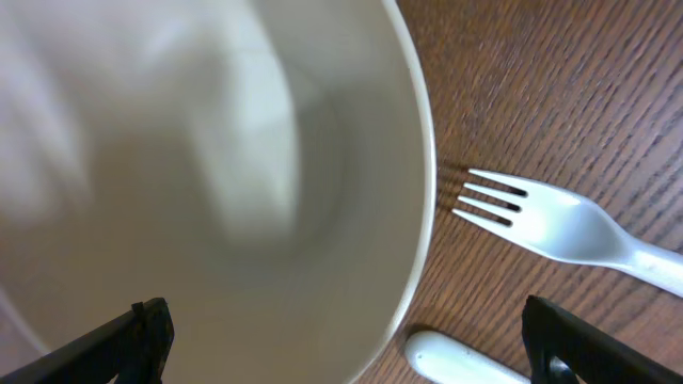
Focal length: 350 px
Input: If the goal is to get the white fork seen at column 562, row 227 nearer the photo's vertical midline, should I tap its right or left side?
A: left
B: right
Output: B: right
Input: Taking leftward in the camera view as positive, is the sideways position of the white fork seen at column 562, row 227 minus that of the gripper negative or positive?
A: positive
B: negative
Output: B: negative
